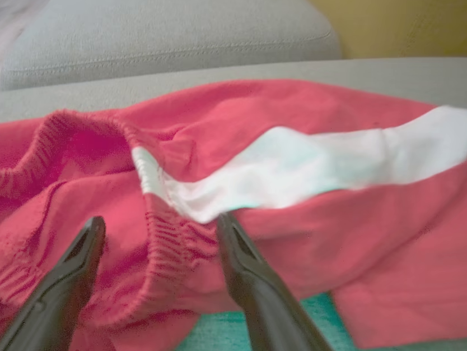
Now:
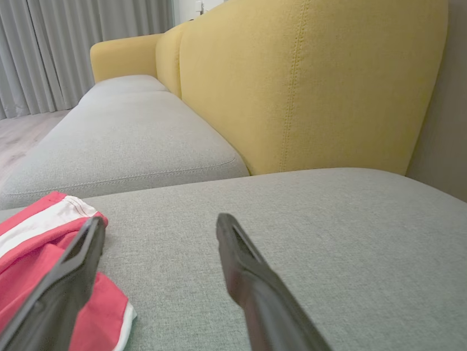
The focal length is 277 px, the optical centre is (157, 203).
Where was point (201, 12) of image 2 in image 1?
out of view
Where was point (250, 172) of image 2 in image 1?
[345, 54]
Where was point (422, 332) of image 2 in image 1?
out of view
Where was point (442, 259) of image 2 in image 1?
out of view
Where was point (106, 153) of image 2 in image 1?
[142, 14]
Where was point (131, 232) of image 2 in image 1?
hidden
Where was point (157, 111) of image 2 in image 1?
out of view
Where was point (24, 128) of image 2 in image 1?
out of view
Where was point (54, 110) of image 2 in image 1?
out of view
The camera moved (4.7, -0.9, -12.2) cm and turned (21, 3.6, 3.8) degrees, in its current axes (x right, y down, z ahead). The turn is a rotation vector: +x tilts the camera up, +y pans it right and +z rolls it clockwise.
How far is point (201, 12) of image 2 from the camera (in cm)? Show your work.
Same point in image 1: out of view, so can't triangulate
Depth: about 200.8 cm
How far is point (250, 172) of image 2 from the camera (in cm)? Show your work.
Same point in image 1: (345, 54)
Lens distortion: too large to triangulate
Depth: about 63.6 cm
